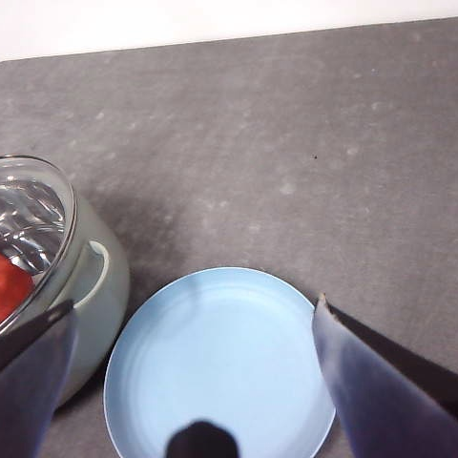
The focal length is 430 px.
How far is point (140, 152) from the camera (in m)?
0.615
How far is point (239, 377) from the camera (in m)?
0.371
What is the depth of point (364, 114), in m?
0.527
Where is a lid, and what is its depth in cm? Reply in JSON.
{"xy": [0, 214], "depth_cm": 47.1}
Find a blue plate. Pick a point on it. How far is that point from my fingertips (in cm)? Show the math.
Where the fingertips would meet: pixel (195, 310), depth ≈ 13.4 cm
Blue plate: pixel (217, 350), depth ≈ 39.3 cm
Ahead = object depth − fingertip depth = 39.3 − 13.4 = 25.9 cm
Right of the fingertips ≈ 2.0 cm
Down from the fingertips ≈ 8.7 cm
Straight-line distance = √(ahead² + right² + down²) = √(25.9² + 2.0² + 8.7²) = 27.4 cm
